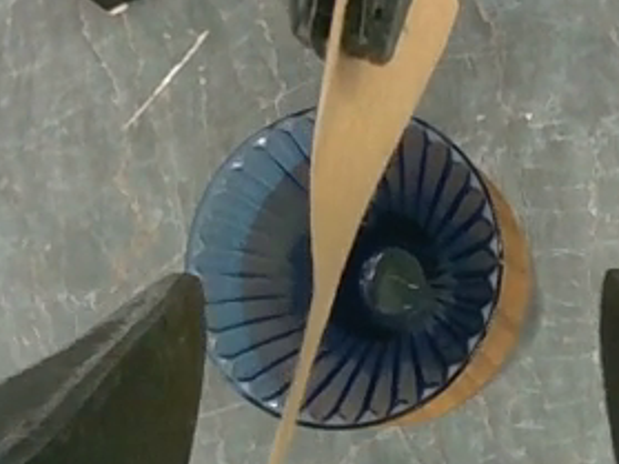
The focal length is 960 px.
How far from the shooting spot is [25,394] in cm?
10.1

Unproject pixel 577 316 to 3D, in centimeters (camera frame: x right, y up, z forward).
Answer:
(12.6, -3.9, 44.2)

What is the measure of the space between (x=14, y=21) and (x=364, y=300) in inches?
12.54

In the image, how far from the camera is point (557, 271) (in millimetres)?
447

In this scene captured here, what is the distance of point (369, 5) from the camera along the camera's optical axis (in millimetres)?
107

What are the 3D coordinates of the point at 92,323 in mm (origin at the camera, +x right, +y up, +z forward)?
(-111, -47, 519)

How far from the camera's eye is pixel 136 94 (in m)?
0.530

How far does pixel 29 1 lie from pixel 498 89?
275 mm

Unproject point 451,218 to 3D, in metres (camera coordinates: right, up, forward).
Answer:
(0.045, 0.004, 0.300)

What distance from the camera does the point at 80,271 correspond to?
0.525 m

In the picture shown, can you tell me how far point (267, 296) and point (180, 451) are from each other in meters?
0.177

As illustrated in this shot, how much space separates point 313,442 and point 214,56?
0.208m

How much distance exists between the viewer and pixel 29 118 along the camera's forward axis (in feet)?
1.800

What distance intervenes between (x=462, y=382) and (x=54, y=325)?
30.2cm

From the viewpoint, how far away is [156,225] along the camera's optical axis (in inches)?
20.29

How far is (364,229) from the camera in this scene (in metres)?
0.339

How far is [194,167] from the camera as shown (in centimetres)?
51.3
